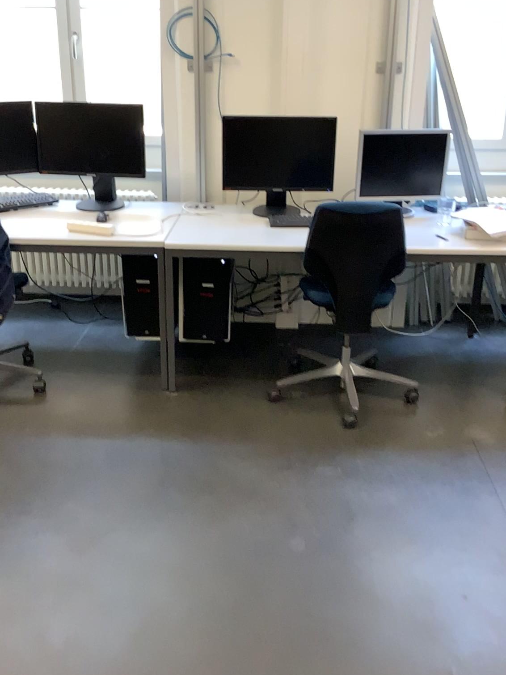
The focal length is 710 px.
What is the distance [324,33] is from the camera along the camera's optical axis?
11.6 ft

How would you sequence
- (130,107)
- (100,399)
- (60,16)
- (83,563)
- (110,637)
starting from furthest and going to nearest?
(60,16), (130,107), (100,399), (83,563), (110,637)

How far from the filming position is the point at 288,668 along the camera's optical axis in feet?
6.30

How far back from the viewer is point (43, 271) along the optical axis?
14.8ft

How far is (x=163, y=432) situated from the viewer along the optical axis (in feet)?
9.89

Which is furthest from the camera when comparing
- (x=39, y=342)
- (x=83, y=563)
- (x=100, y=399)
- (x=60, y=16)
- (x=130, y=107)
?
(x=60, y=16)

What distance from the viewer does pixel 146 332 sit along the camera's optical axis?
3617 mm

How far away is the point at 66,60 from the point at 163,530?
9.84 ft

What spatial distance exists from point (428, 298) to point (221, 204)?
1336 millimetres

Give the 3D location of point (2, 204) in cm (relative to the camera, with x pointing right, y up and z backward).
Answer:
(-128, 68, -362)

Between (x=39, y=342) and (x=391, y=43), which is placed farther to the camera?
(x=39, y=342)

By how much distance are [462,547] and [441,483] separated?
358 millimetres

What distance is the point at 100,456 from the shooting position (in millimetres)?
2837

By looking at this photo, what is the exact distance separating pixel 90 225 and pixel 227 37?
122 centimetres

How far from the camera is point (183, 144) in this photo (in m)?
3.78

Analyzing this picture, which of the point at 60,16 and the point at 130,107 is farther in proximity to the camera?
the point at 60,16

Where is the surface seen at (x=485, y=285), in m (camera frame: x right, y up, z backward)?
(1.28, 0.29, -3.92)

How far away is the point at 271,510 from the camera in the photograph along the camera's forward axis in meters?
2.53

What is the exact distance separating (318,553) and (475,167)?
2.56 metres

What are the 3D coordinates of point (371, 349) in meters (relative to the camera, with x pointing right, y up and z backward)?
(0.62, -0.06, -3.74)

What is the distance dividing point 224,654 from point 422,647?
53 centimetres

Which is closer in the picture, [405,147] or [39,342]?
[405,147]

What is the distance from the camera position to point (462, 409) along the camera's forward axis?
3.23 meters
